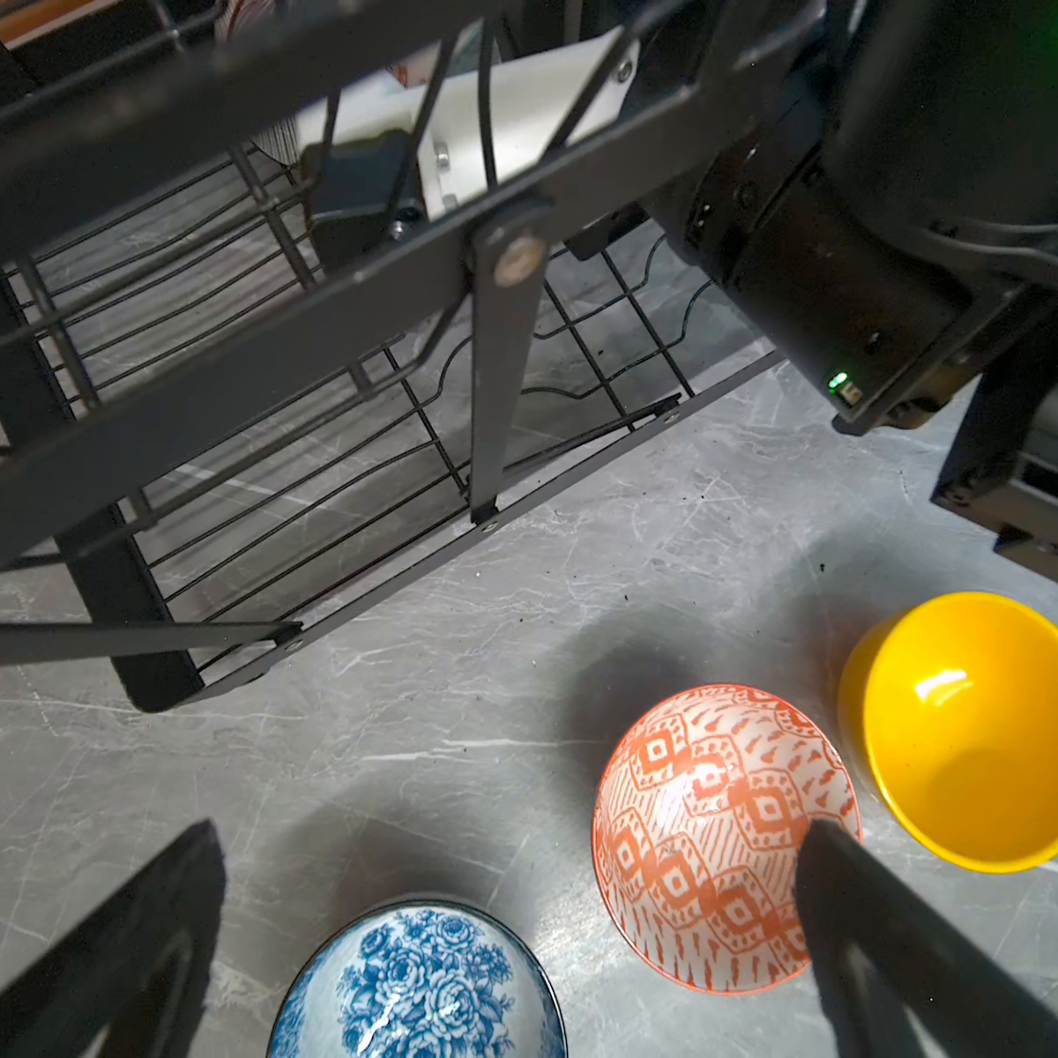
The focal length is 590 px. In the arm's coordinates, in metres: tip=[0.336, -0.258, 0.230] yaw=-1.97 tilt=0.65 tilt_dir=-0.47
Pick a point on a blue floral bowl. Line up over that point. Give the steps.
Blue floral bowl: pixel (421, 979)
Going straight down, the gripper lands at: (487, 703)
Gap right in the image ≈ -0.031 m
Gap up in the image ≈ -0.117 m
Image right, in the arm's axes = (cos(yaw), sin(yaw)) = (cos(-1.97), sin(-1.97)) = (-0.389, -0.921)
Image up, in the arm's axes = (-sin(yaw), cos(yaw)) = (0.921, -0.389)
Move = gap right × image right + gap up × image up = -0.031 × (-0.389, -0.921) + (-0.117) × (0.921, -0.389) = (-0.096, 0.074) m
Goal = tip + move = (0.336, -0.258) + (-0.096, 0.074) = (0.240, -0.184) m
Distance to move = √((-0.096)² + 0.074²) = 0.121 m
Lined up before moving (within 0.02 m)? 0.121 ≥ 0.02, so no
